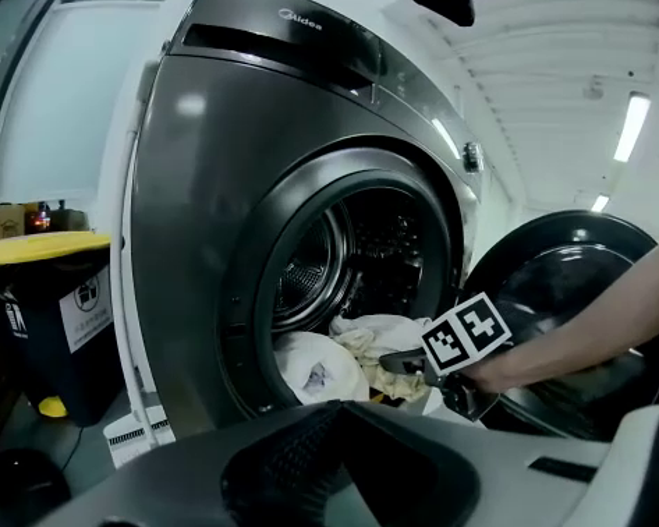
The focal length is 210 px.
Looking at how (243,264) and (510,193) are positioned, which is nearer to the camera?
(243,264)

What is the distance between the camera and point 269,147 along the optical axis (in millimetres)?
164

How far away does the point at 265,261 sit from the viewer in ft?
0.632

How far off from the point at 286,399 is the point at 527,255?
1.469 feet

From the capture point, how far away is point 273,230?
18.9cm

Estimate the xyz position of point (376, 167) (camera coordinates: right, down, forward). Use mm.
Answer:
(54, -114, 239)

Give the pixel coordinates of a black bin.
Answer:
(49, 318)

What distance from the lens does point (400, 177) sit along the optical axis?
0.265 meters

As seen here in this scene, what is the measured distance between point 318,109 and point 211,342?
23.1 centimetres

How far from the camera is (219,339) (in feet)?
0.571

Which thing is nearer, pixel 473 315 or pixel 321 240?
pixel 473 315

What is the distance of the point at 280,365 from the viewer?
26.1 cm

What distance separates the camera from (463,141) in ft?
1.085

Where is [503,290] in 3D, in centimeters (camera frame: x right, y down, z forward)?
(32.5, 4.1, 32.1)

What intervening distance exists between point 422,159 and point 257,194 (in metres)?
0.231

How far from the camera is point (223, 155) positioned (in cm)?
14.8

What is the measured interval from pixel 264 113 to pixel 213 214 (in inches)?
3.59

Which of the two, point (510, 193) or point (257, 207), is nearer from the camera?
point (257, 207)
